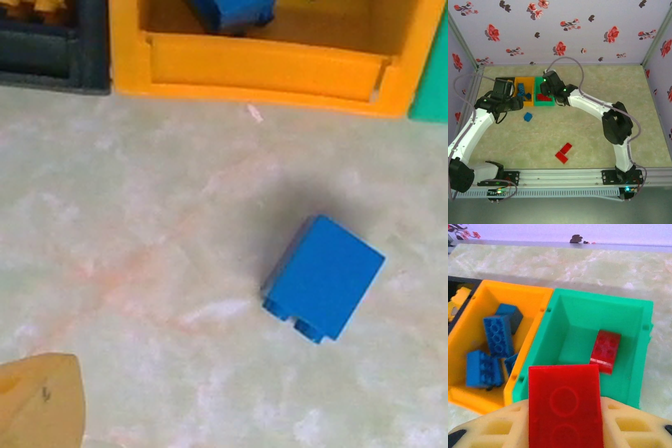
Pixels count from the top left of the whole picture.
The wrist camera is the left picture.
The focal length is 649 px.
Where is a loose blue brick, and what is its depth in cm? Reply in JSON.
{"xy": [323, 277], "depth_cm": 25.2}
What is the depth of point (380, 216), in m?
0.29
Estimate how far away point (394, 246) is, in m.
0.29
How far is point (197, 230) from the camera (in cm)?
28.1
